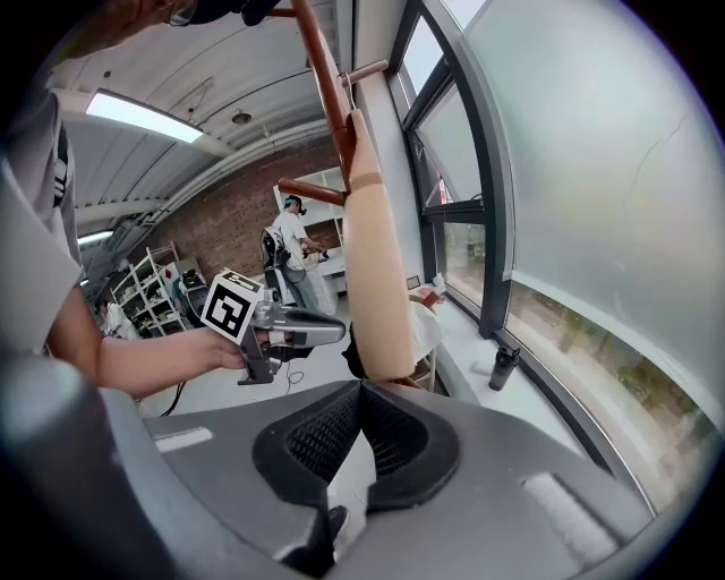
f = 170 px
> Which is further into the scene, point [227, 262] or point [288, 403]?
Point [227, 262] is further away.
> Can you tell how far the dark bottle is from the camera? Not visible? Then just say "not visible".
53 cm or so.
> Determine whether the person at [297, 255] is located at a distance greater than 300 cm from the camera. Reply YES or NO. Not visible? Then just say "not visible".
NO
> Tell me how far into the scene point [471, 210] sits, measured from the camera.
The camera is 77 cm from point [471, 210].
